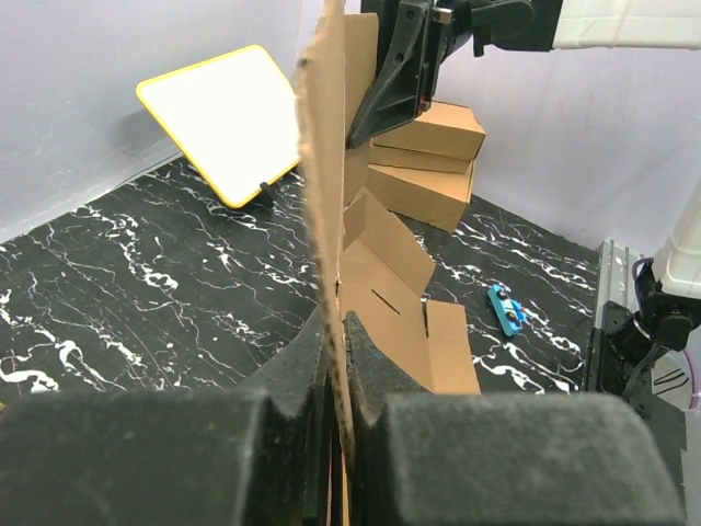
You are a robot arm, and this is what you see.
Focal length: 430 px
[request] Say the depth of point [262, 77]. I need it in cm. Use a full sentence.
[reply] The camera is separated from point [262, 77] by 74.5 cm.
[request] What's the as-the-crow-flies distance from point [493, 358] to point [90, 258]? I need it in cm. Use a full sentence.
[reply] Between point [493, 358] and point [90, 258], the distance is 53.1 cm.
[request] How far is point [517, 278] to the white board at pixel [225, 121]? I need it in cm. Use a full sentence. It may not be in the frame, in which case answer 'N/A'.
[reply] Measured point to point, point [517, 278] and the white board at pixel [225, 121] are 52.4 cm apart.
